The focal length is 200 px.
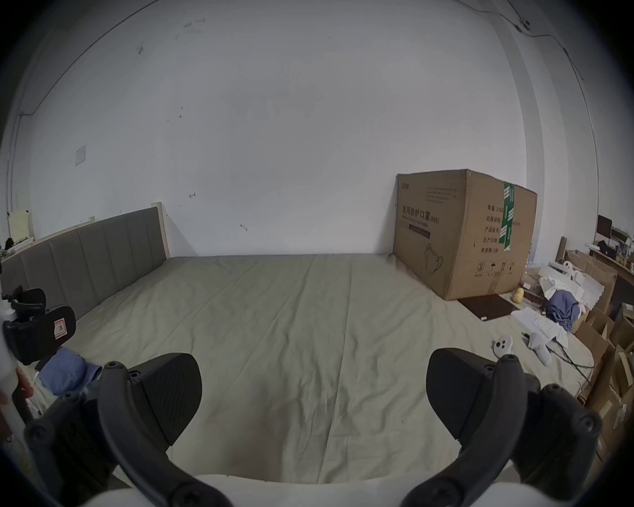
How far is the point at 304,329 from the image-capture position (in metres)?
0.538

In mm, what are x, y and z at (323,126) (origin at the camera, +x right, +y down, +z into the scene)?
(42, -718, 1002)

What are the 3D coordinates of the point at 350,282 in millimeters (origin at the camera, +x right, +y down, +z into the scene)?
(139, 121, 828)

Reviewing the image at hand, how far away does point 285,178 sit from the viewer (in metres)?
1.088

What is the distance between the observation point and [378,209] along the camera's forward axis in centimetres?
116.9

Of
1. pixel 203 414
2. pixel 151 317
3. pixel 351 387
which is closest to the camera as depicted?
pixel 203 414

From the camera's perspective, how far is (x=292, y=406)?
1.009 feet

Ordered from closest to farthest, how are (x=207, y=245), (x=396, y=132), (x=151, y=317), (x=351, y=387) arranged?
(x=351, y=387) < (x=151, y=317) < (x=396, y=132) < (x=207, y=245)

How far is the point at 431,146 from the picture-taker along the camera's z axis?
1037 mm

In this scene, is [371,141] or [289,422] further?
[371,141]

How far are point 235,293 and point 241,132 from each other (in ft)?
2.949

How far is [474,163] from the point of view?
3.506 feet

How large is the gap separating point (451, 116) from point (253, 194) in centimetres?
140.9

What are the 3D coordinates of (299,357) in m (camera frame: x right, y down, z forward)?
(-0.040, 0.244, 0.437)

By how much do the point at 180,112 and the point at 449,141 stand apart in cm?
174.5

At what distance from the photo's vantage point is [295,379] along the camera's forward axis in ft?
1.228

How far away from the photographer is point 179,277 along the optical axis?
84.7 cm

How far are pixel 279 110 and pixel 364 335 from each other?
3.861 ft

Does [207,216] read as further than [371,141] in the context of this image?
Yes

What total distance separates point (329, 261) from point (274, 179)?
1.815 ft

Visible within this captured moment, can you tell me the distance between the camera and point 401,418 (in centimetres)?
27.2

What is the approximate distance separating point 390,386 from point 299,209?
99.3 centimetres
